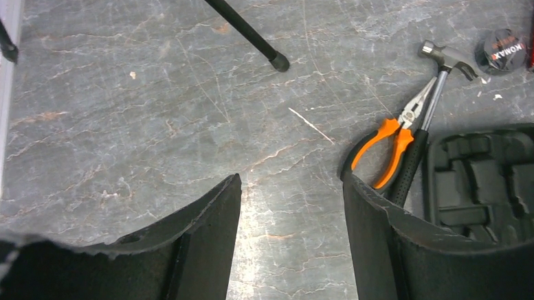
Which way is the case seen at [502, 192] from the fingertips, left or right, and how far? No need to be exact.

Should be 0.23 meters to the right.

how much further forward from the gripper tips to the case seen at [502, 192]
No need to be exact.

Around 0.08 meters to go.

